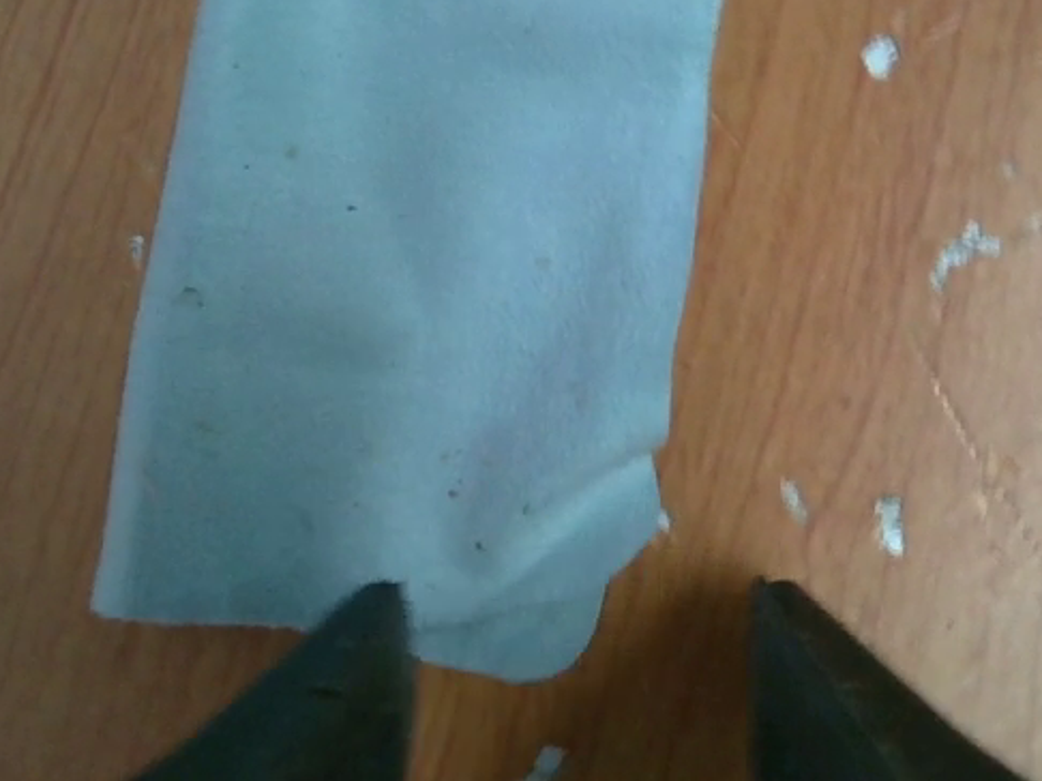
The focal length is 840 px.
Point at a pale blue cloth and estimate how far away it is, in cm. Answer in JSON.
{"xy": [419, 271], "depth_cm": 10.6}
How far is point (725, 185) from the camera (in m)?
0.103
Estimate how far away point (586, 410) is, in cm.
10.2
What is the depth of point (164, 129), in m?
0.111
